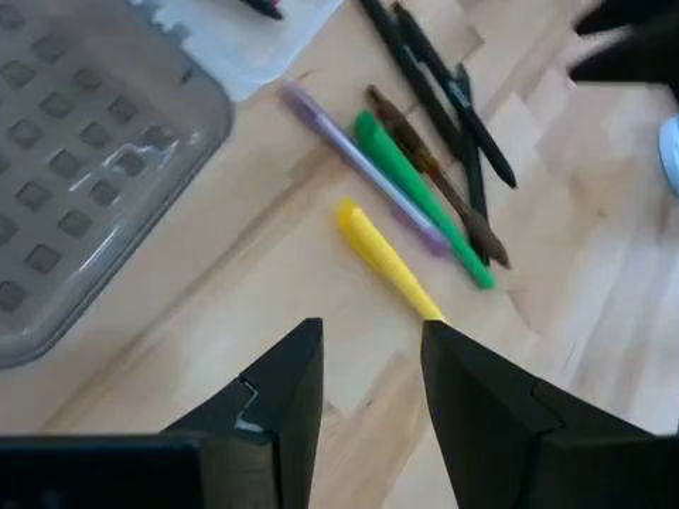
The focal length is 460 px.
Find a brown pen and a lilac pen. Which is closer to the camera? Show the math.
Brown pen: at (484, 239), depth ≈ 28.5 cm
Lilac pen: at (297, 99), depth ≈ 24.4 cm
Depths: 24.4 < 28.5
Closer: lilac pen
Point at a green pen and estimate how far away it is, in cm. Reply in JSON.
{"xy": [376, 143], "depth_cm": 25.9}
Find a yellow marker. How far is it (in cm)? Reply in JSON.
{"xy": [367, 241], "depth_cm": 24.2}
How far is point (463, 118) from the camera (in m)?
0.30
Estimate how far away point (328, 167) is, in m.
0.25
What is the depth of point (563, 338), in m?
0.34
